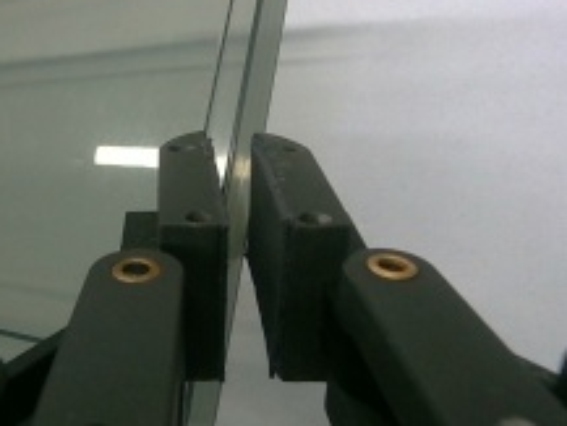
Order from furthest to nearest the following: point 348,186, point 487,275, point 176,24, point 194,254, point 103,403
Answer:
point 176,24 > point 348,186 > point 487,275 > point 194,254 > point 103,403

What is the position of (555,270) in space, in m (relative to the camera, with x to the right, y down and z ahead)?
(0.053, 0.011, 0.122)

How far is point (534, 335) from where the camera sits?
118 millimetres

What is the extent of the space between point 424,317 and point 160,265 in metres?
0.032

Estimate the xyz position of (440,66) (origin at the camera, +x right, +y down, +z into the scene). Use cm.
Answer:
(4.0, -3.8, 15.5)

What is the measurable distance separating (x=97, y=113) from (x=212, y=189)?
0.095 m

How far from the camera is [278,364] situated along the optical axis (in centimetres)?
8.5

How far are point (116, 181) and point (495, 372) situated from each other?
0.118 meters

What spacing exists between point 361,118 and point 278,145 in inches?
2.17

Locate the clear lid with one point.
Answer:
[30, 145]

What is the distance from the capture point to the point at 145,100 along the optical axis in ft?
0.532

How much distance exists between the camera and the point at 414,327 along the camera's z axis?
0.212ft

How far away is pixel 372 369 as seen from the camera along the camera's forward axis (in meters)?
0.066

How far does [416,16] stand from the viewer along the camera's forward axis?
0.166 metres

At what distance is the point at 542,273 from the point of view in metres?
0.123

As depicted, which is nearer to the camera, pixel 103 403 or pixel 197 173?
pixel 103 403

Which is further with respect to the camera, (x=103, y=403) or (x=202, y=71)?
(x=202, y=71)

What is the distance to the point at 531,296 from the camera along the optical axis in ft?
0.398
